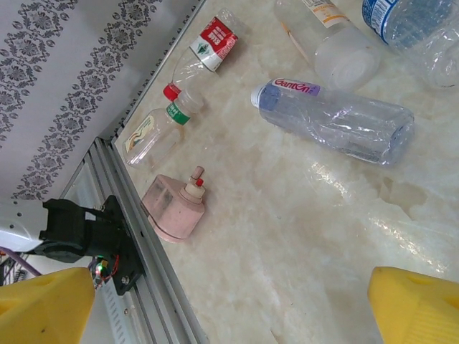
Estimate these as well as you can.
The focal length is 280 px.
horizontal and vertical end effector correction for the red-label bottle at 214,39: 0.023 meters left; 0.072 meters up.
the frame rail at 161,302 lateral side relative to the gripper: Left.
forward gap from the fingertips along the tool axis to the red-label bottle at 214,39: 0.423 meters.
TCP approach offset of the frame rail at 161,302: 0.226 meters.
